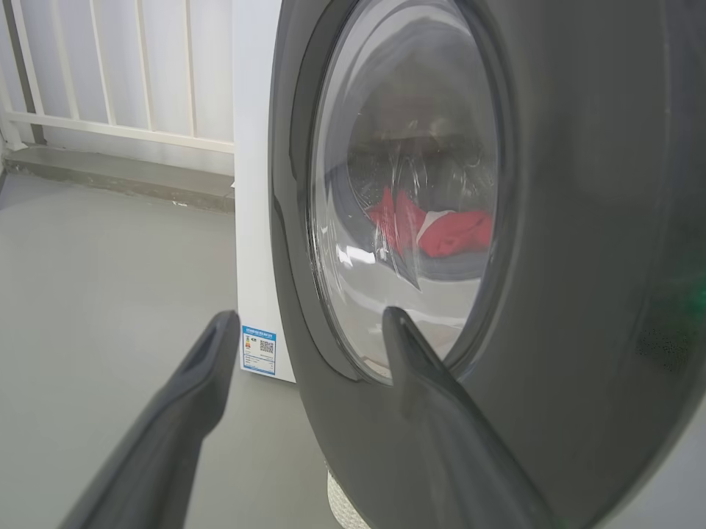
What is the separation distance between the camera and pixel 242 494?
49.3cm

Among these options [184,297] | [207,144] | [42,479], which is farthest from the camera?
[207,144]

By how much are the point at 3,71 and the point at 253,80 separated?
1.421m

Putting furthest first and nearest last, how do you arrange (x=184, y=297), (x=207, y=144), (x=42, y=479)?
(x=207, y=144)
(x=184, y=297)
(x=42, y=479)

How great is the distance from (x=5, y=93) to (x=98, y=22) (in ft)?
1.590

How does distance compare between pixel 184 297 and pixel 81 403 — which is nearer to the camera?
pixel 81 403

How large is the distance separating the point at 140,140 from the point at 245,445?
4.007 ft

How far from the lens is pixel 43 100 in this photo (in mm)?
1224

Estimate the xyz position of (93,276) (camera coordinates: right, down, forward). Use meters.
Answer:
(-0.636, 0.029, 0.824)

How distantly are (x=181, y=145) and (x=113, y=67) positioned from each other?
0.332 meters

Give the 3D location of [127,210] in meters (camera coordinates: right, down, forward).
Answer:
(-0.748, -0.181, 1.141)

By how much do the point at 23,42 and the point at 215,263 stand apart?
1.084 m

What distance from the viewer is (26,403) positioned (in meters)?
0.512

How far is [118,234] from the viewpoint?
1.015 m

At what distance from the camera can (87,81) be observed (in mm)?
1177

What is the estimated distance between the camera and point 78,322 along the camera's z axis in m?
0.686

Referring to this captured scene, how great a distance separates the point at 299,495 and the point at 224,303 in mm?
471

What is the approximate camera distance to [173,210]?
1.202 m

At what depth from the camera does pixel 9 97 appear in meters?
1.205

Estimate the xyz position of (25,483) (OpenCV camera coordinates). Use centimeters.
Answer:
(-44.1, 29.6, 42.0)

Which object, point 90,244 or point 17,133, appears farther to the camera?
point 17,133

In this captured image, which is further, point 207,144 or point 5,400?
point 207,144

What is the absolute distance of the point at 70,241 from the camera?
929 millimetres
